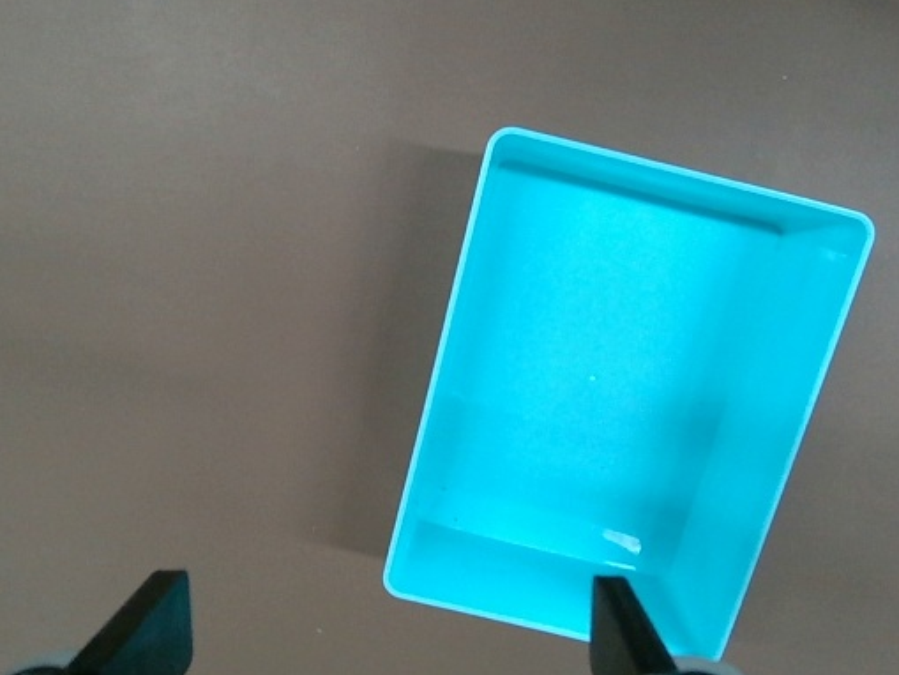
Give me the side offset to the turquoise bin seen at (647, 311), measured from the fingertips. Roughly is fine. The left-right offset of the turquoise bin seen at (647, 311) with respect to the end effector is 17 centimetres to the right.
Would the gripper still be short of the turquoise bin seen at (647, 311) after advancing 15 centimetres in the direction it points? Yes.
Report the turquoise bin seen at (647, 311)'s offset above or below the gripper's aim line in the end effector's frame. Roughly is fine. Aligning the fingers with the turquoise bin seen at (647, 311), as seen in the wrist camera, takes a vertical move of 4 centimetres up.
